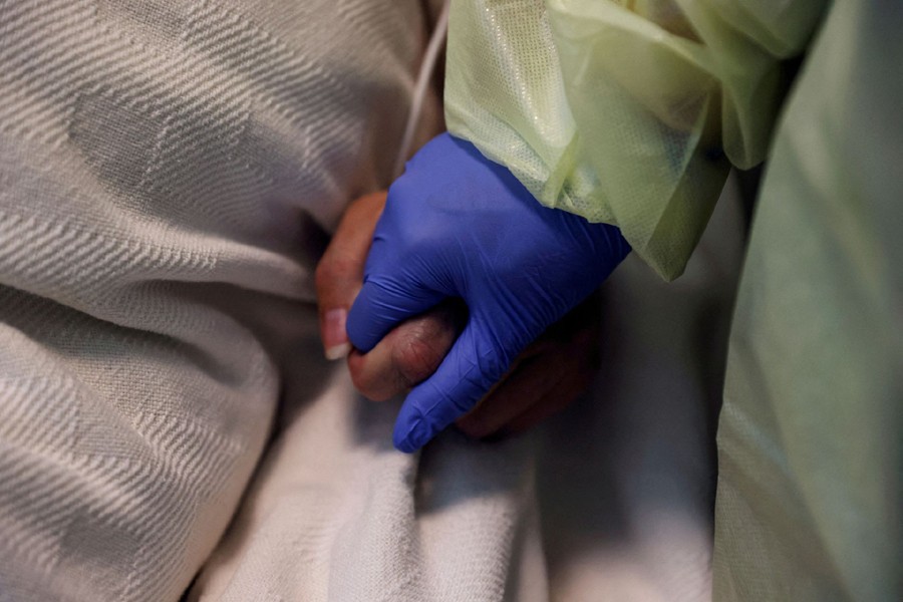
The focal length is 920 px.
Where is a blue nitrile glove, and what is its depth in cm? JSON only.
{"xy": [474, 266], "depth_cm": 42.2}
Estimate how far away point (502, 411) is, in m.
0.462
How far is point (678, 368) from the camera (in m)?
0.486
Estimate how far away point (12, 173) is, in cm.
37.4
